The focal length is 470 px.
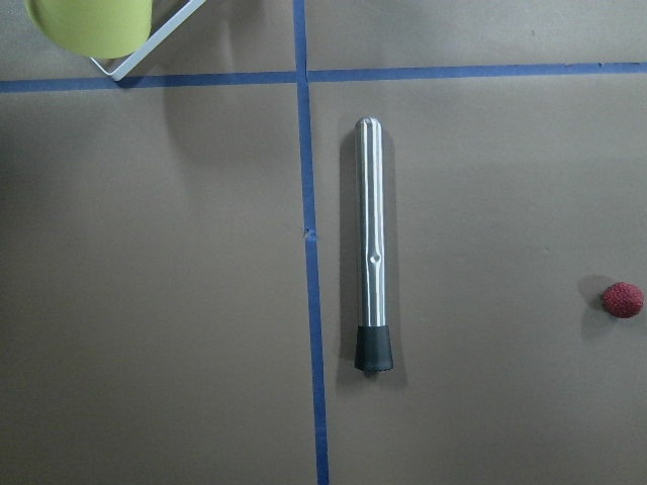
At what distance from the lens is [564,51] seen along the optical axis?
41.5cm

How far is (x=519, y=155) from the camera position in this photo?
411 mm

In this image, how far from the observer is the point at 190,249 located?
0.392 metres

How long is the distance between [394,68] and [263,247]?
0.191 meters

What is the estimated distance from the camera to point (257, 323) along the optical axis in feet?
1.294

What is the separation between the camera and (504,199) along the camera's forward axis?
0.410 metres

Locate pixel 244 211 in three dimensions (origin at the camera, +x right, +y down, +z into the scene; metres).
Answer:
(-0.067, -0.028, 0.395)

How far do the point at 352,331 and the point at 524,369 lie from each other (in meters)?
0.154

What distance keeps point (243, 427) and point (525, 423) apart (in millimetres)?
243

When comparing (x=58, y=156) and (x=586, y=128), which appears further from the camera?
(x=586, y=128)

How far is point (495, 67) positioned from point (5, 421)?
0.508 m

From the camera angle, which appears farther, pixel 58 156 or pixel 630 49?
pixel 630 49

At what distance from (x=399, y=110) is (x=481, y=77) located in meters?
0.079

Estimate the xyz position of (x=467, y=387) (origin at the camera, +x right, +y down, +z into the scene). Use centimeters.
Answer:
(12.4, 12.3, 40.5)

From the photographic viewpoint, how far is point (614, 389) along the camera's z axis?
16.30 inches

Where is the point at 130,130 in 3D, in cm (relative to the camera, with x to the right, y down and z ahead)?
(-16.0, -9.5, 39.0)

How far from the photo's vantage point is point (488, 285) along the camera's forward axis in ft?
1.338

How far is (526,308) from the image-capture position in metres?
0.410

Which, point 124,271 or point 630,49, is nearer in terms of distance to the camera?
point 124,271

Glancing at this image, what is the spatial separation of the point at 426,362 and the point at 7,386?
0.346m

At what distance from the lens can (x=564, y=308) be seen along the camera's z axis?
1.352ft
